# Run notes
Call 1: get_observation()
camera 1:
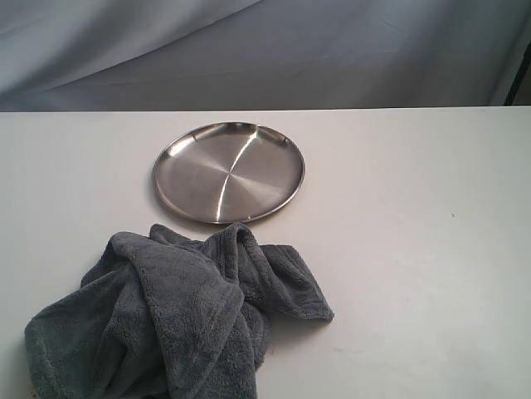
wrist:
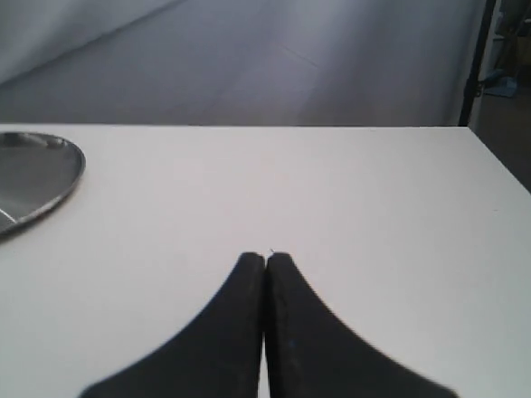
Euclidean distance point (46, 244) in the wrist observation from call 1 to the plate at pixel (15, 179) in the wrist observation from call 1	144 millimeters
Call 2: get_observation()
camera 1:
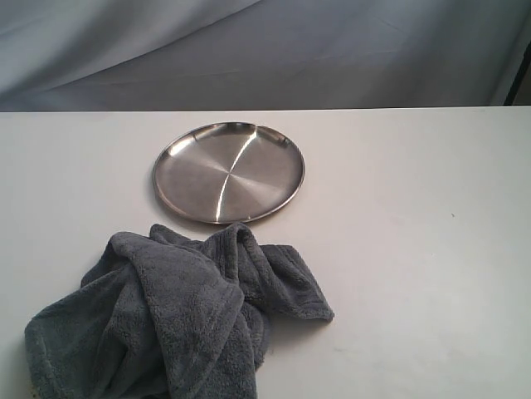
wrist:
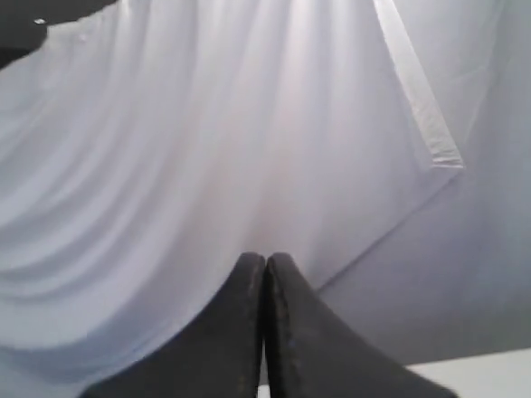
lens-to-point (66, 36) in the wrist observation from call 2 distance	1370 millimeters
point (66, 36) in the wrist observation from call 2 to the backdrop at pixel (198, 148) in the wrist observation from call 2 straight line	566 millimeters
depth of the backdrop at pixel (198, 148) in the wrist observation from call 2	1270 millimeters
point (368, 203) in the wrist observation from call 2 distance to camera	1153 millimeters
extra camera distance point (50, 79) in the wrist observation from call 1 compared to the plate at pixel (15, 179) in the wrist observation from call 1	578 millimeters
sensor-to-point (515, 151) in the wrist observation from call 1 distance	2206 millimeters
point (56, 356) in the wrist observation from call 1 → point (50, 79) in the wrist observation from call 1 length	964 millimeters
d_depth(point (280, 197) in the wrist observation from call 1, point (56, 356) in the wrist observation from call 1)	185 millimeters
